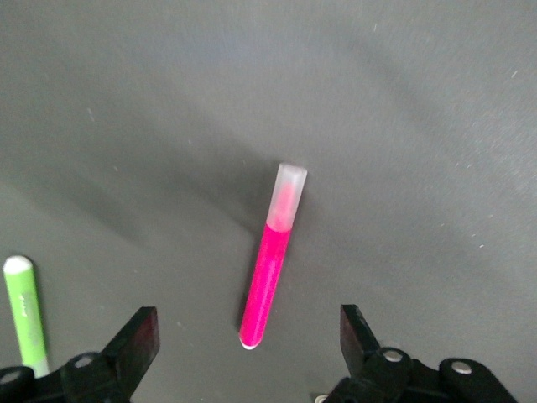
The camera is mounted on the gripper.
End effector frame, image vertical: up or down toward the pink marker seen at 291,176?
Up.
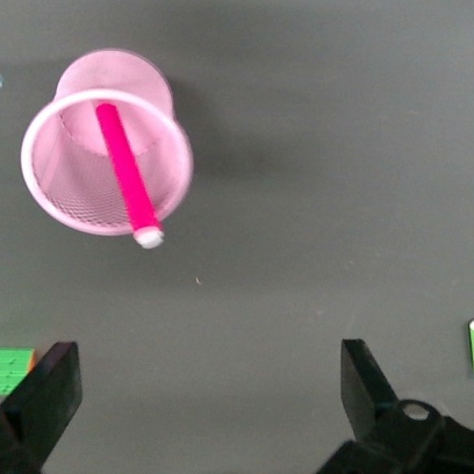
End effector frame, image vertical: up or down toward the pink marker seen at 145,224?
Up.
